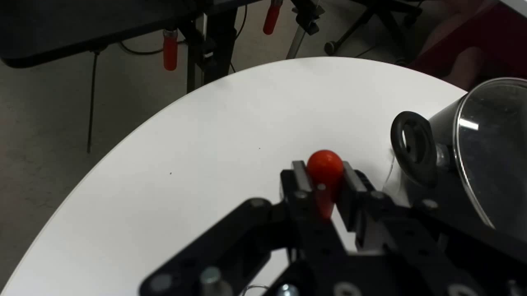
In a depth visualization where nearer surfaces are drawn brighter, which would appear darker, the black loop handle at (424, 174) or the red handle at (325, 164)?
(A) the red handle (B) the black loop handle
(B)
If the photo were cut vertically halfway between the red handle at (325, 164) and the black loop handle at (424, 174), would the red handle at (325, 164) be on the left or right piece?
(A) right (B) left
(B)
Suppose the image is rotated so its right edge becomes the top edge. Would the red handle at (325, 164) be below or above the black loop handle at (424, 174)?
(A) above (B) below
(B)
